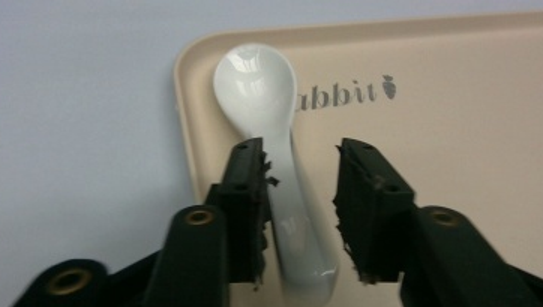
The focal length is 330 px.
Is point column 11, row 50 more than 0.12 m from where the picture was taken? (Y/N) Y.
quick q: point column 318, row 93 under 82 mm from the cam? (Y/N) N.
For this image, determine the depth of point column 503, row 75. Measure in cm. Roughly 22.3 cm.
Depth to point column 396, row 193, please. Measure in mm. 75 mm.
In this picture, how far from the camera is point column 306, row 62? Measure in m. It's 0.205 m away.
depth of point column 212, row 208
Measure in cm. Looks like 7.5 cm.
